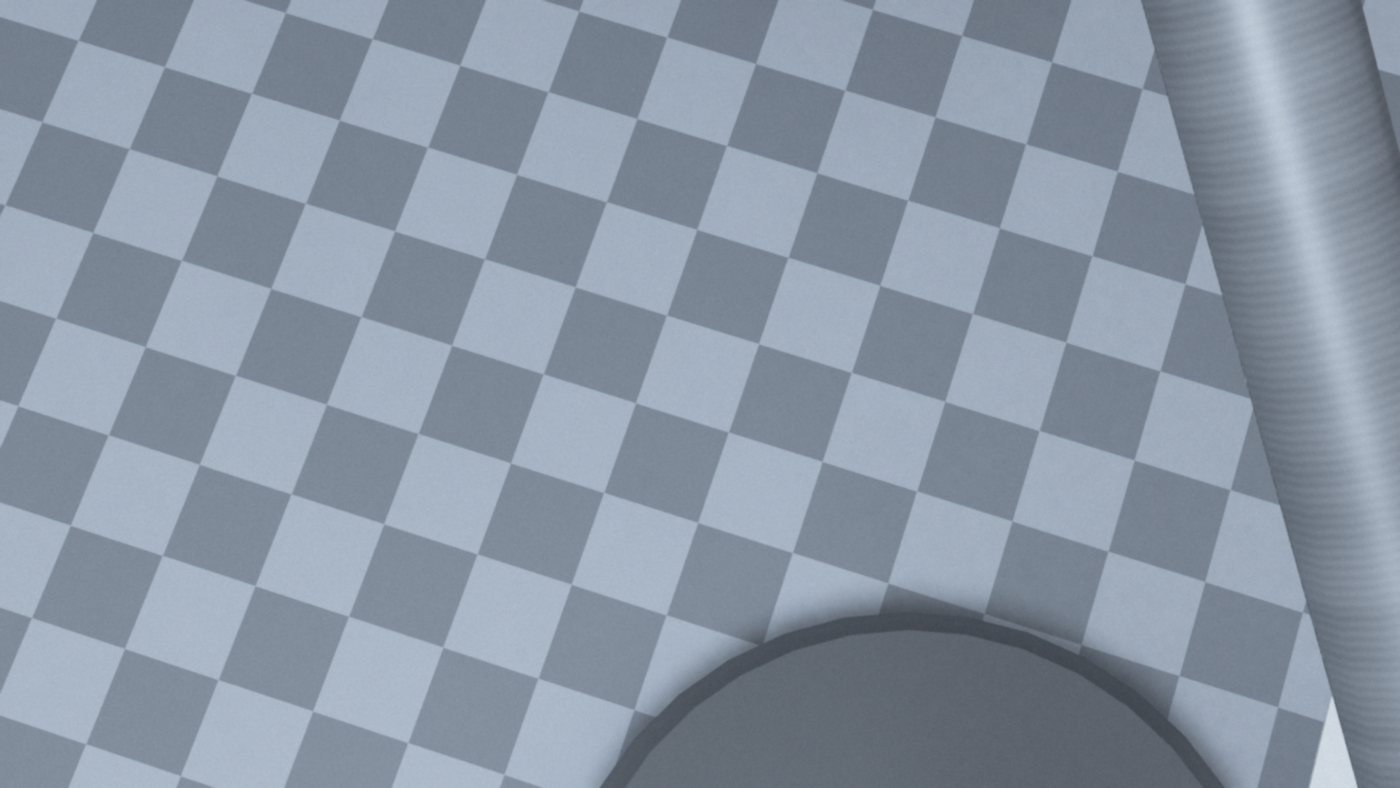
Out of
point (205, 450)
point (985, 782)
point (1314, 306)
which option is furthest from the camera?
point (205, 450)

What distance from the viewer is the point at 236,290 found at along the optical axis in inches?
22.08

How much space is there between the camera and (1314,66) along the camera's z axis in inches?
5.42

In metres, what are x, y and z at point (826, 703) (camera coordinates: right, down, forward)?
(0.026, 0.064, 0.511)

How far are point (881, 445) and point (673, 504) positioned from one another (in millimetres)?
48

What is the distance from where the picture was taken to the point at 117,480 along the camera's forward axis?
547mm

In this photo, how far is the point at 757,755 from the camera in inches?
19.99

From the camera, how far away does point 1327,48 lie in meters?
0.14

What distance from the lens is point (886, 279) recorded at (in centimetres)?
56.1

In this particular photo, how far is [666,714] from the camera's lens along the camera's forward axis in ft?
1.69

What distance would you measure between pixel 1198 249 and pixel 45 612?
271 millimetres

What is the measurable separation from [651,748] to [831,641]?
0.143ft

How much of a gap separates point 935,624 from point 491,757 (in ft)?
0.33

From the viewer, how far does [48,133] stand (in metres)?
0.57

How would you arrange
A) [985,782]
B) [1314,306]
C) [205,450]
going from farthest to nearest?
1. [205,450]
2. [985,782]
3. [1314,306]

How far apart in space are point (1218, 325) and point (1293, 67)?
428 mm

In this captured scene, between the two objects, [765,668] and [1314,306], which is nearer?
[1314,306]

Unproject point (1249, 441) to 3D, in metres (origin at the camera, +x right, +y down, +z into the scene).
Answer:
(0.122, 0.011, 0.548)

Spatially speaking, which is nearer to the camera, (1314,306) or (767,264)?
(1314,306)

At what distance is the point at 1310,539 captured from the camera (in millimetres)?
147

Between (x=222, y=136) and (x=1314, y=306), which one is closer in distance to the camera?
(x=1314, y=306)

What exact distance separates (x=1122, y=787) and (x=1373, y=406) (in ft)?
1.23

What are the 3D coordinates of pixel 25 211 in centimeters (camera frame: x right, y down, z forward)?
(-15.5, -4.2, 56.7)
